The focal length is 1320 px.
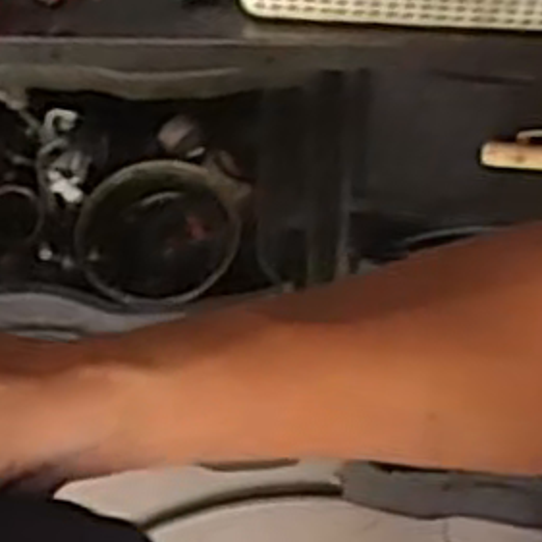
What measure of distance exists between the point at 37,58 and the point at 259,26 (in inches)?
5.36

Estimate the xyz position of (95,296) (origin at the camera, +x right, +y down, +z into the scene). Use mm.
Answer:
(-104, 15, 781)

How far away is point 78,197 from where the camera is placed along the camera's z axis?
0.832 m

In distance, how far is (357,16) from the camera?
2.554ft

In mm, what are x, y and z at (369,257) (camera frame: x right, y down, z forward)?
(75, -11, 1006)

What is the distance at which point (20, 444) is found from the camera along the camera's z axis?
413 millimetres

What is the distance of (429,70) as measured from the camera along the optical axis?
2.627 ft

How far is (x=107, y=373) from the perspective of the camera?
42.3cm

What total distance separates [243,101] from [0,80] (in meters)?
0.162

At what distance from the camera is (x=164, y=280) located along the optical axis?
32.85 inches

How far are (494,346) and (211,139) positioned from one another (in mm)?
477

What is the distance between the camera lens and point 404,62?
2.560 ft

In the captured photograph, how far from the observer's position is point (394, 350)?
45.2cm

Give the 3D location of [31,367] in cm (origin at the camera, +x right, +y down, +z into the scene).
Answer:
(-7.7, 3.1, 42.3)

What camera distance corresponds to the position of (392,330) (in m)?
0.452

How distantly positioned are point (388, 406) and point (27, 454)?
125 millimetres
